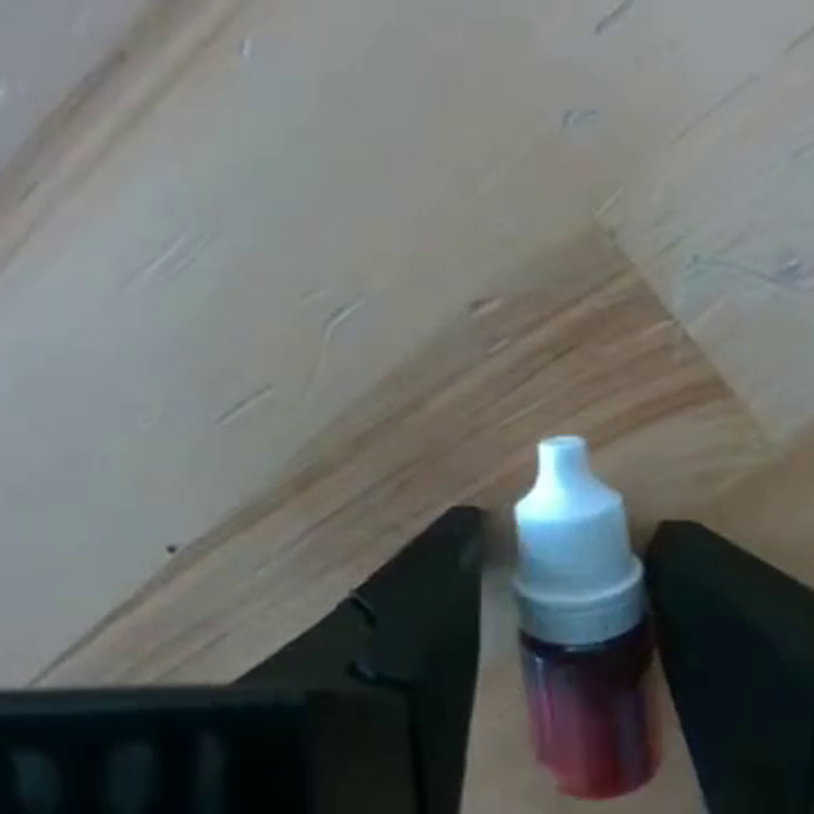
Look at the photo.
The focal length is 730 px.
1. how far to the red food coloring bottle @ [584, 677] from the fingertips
The gap from the gripper tips to the red food coloring bottle @ [584, 677] is around 2 centimeters.
